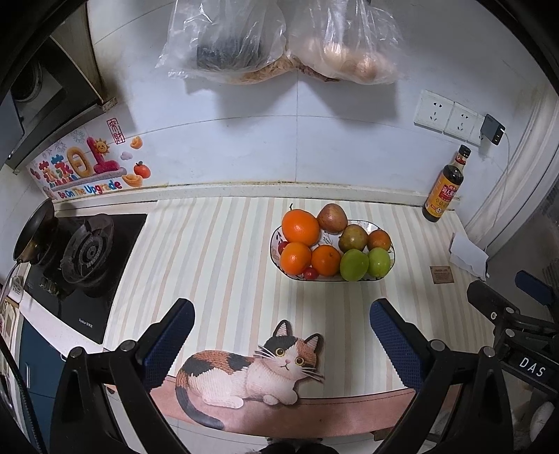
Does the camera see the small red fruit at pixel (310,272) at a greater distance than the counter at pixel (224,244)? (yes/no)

no

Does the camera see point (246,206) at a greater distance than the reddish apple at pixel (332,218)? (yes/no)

yes

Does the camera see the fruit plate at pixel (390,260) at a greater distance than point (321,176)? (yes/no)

no

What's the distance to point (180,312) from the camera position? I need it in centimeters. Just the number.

9.4

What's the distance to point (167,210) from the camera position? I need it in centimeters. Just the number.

58.5

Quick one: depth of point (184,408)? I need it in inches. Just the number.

11.2

